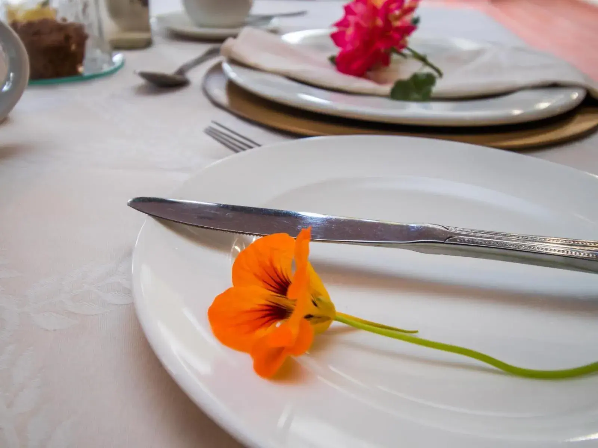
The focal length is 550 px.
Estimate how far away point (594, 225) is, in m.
0.279
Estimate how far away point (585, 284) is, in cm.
25.4
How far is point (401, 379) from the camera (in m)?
0.212
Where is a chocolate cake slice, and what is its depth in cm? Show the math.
Pixel: (52, 46)
Endpoints: (10, 22), (82, 63)
Size in the image = sqrt((82 - 10)^2 + (63 - 22)^2) = 83 px
Actual size ≈ 6.9 cm
Distance = focal length * actual size / size in the image = 550 * 6.9 / 83 = 45.7 cm
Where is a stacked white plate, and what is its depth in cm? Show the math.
Pixel: (405, 110)
Endpoints: (228, 77), (578, 104)
Size in the image = sqrt((578 - 228)^2 + (104 - 77)^2) = 351 px
Actual size ≈ 24.3 cm
Distance = focal length * actual size / size in the image = 550 * 24.3 / 351 = 38.1 cm
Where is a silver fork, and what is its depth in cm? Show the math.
Pixel: (230, 137)
Endpoints: (206, 128), (258, 147)
Size in the image = sqrt((258 - 206)^2 + (147 - 128)^2) = 55 px
Actual size ≈ 3.8 cm
Distance = focal length * actual size / size in the image = 550 * 3.8 / 55 = 38.0 cm
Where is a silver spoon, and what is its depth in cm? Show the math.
Pixel: (179, 72)
Endpoints: (149, 83), (219, 52)
Size in the image = sqrt((219 - 149)^2 + (83 - 52)^2) = 77 px
Actual size ≈ 6.4 cm
Distance = focal length * actual size / size in the image = 550 * 6.4 / 77 = 45.7 cm
